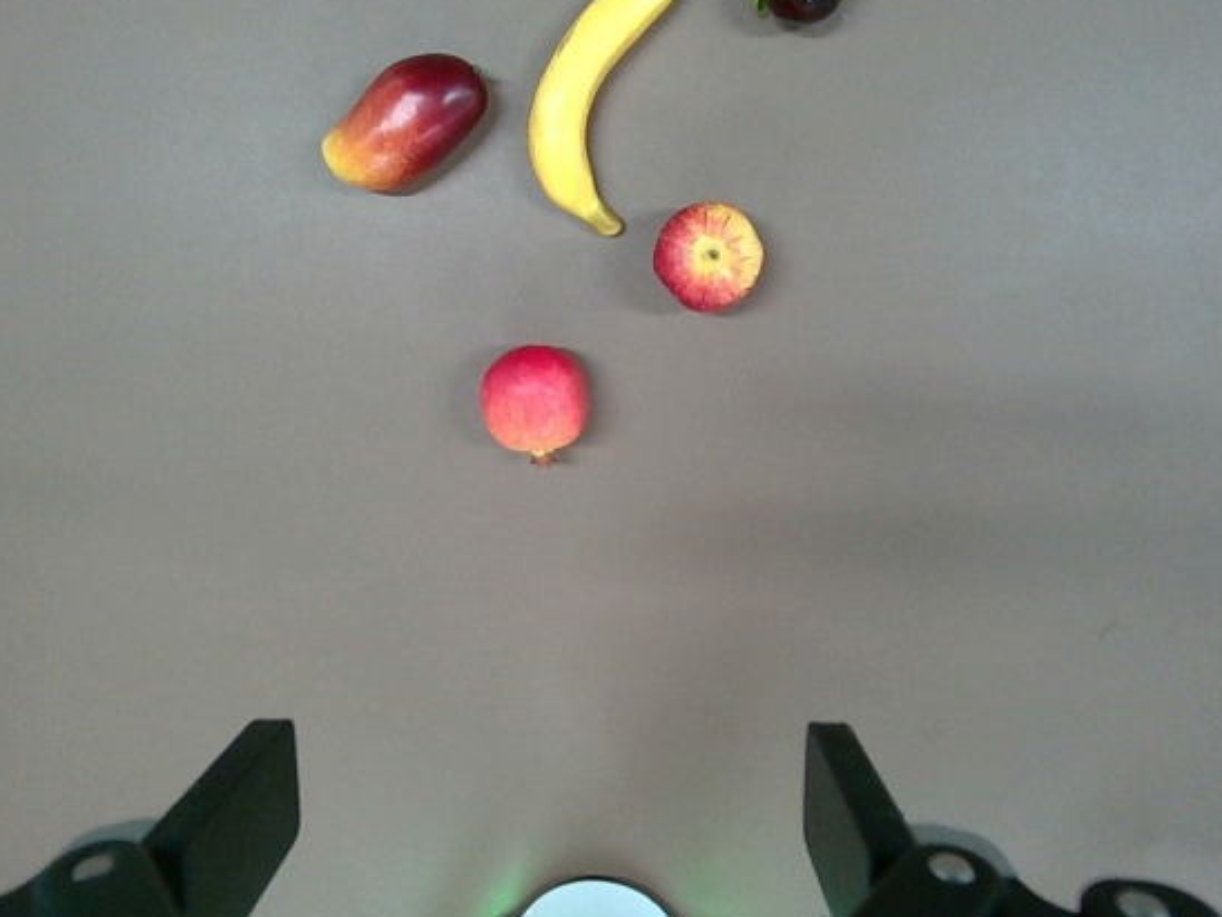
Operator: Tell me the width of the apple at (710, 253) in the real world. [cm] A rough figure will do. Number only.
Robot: 7
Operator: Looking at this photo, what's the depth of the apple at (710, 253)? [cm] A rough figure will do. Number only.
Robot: 57
